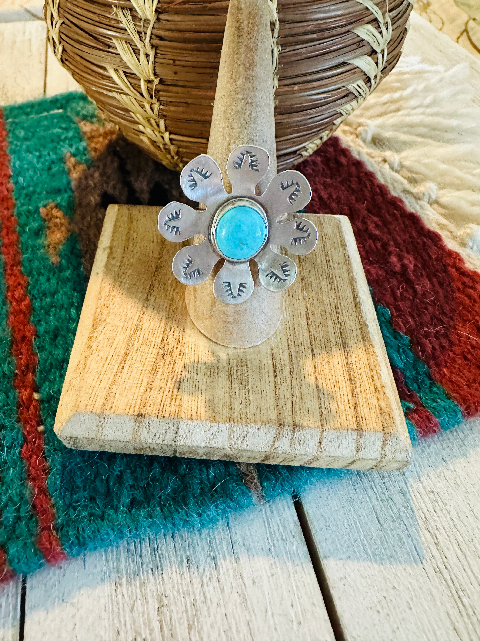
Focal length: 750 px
Range to the silver bezel setting? Reply in plain English.
=> 16.2 cm, roughly.
Range to the point at 155,297? Reply in plain English.
=> 19.5 cm, roughly.
Range to the wooden display base? Reply in plain English.
=> 17.8 cm, roughly.
Range to the turquoise stone? Reply in plain English.
=> 16.3 cm, roughly.
Range to the stamped silver petal @ 286,193? Reply in plain English.
=> 16.3 cm, roughly.
